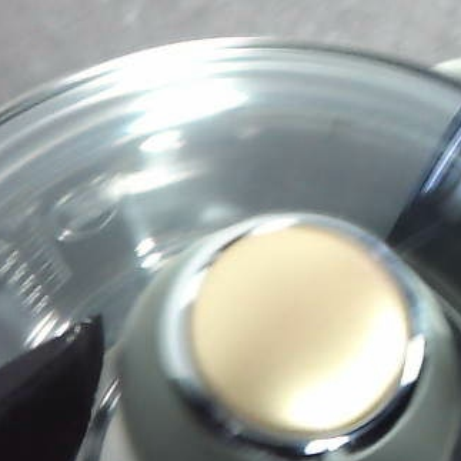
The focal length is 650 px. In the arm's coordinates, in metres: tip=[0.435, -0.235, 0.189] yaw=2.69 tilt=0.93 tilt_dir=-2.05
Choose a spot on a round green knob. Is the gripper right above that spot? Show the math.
Round green knob: pixel (297, 354)
Going straight down, the gripper lands at: (293, 335)
Gap right in the picture ≈ 0.000 m
Gap up in the picture ≈ -0.011 m
Picture right, in the arm's axes = (cos(yaw), sin(yaw)) = (cos(2.69), sin(2.69)) = (-0.900, 0.436)
Picture up, in the arm's axes = (-sin(yaw), cos(yaw)) = (-0.436, -0.900)
Move = gap right × picture right + gap up × picture up = 0.000 × (-0.900, 0.436) + (-0.011) × (-0.436, -0.900) = (0.005, 0.010) m
Goal = tip + move = (0.435, -0.235) + (0.005, 0.010) = (0.440, -0.225) m
Length of the move = √(0.005² + 0.010²) = 0.011 m
Lined up (within 0.02 m)? 0.011 < 0.02, so yes
